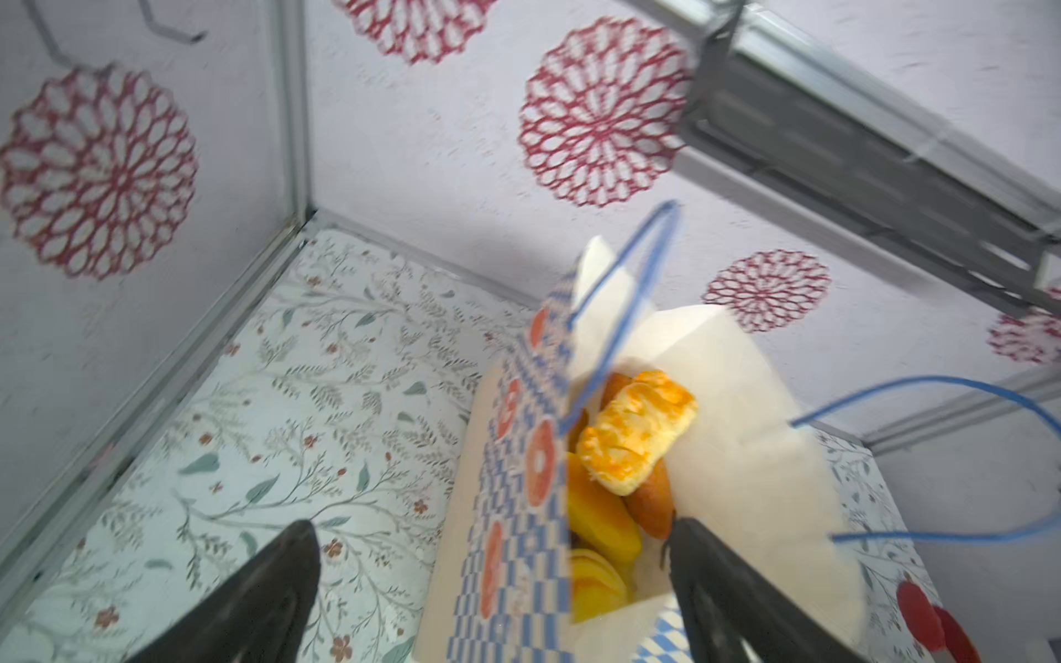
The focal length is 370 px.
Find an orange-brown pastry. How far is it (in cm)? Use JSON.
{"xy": [650, 412], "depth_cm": 30.8}
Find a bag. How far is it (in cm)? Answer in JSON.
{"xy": [746, 468], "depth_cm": 30.0}
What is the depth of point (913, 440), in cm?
72.8
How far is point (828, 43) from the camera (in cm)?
36.4
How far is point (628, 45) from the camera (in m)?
0.403
